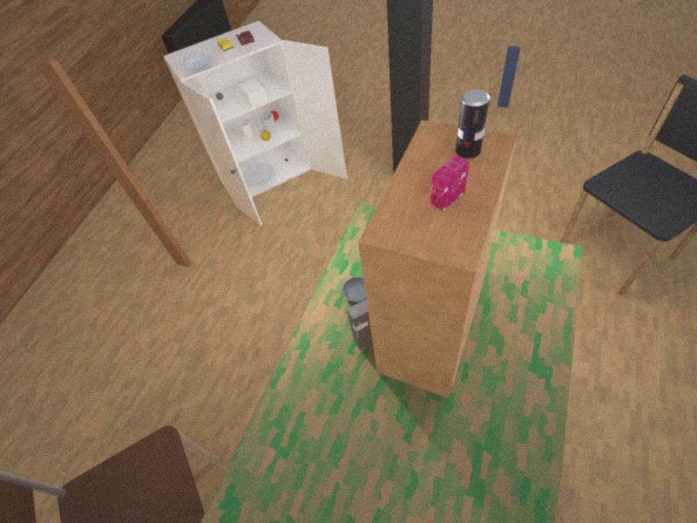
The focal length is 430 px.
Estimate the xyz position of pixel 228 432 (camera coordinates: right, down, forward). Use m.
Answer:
(-0.548, 0.784, 1.978)

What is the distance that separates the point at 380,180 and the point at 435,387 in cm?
189.4

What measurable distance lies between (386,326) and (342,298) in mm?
449

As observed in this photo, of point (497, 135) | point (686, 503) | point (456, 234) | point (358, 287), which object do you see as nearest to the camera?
point (456, 234)

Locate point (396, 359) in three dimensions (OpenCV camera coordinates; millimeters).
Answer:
(130, 264, 1163)

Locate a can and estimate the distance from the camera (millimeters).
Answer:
(471, 123), 843 millimeters

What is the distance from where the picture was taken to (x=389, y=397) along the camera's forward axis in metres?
1.248

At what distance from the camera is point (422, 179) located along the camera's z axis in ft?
2.941

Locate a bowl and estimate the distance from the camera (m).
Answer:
(355, 289), 1.480 m

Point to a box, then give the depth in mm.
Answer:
(449, 182), 786 mm

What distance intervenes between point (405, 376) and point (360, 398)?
5.88 inches

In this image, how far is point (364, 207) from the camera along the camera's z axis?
171.6cm

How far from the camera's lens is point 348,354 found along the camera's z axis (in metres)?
1.343

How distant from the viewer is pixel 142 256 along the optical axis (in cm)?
270.3

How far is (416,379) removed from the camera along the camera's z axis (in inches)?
47.82

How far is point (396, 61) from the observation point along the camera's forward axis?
2206 millimetres

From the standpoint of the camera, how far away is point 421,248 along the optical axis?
78.6 cm

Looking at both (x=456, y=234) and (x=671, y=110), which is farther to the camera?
(x=671, y=110)

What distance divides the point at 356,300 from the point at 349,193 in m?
1.508
